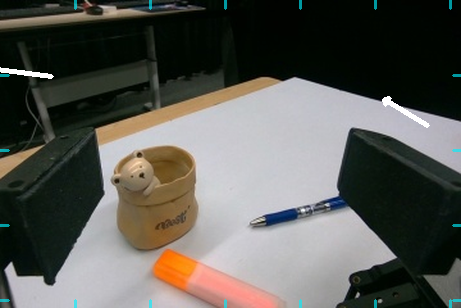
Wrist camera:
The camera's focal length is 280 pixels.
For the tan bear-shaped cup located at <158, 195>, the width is 73 millimeters.
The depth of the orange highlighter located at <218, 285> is 234 millimeters.
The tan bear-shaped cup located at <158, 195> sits 247 millimeters from the camera.
